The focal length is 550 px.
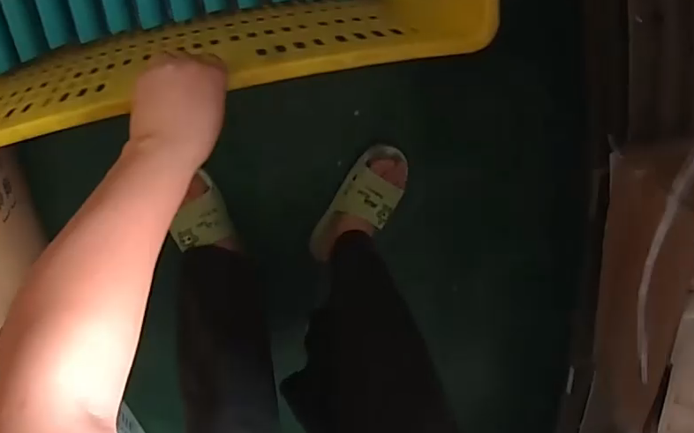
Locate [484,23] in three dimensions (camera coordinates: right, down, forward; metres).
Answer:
(0.131, -0.185, 0.480)

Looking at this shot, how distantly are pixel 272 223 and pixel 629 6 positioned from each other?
657mm

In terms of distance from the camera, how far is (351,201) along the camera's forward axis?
3.025 feet

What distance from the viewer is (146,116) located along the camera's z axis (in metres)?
0.381

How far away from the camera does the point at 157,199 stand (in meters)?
0.342

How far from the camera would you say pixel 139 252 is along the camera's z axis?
0.313 metres

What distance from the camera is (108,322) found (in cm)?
26.7

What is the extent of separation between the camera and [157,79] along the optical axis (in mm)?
390

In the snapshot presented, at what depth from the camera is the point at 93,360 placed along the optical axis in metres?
0.248

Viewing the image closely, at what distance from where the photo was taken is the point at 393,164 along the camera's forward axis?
91.6cm

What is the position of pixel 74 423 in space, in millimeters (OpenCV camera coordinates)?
(-125, 92, 213)

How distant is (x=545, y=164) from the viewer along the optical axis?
119.0 cm

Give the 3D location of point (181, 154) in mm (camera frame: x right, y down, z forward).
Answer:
(-115, -46, 371)
